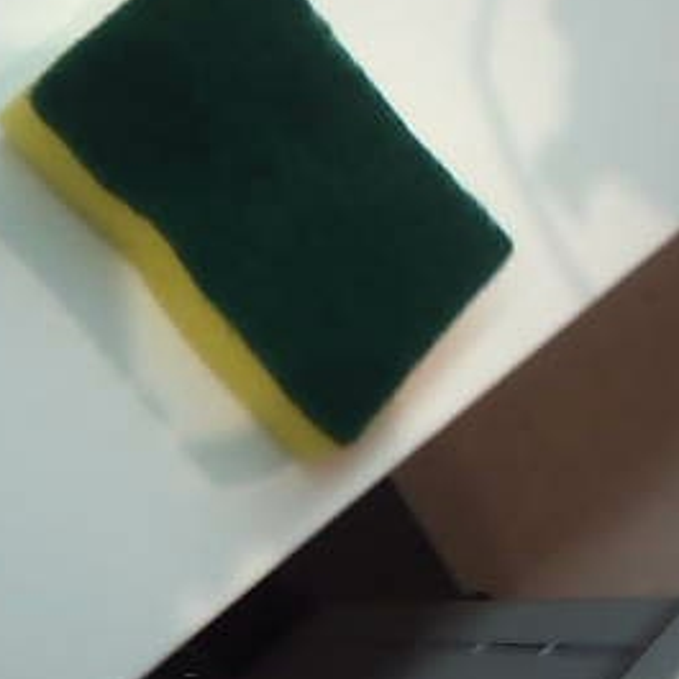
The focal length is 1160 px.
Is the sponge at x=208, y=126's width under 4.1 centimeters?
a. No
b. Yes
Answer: a
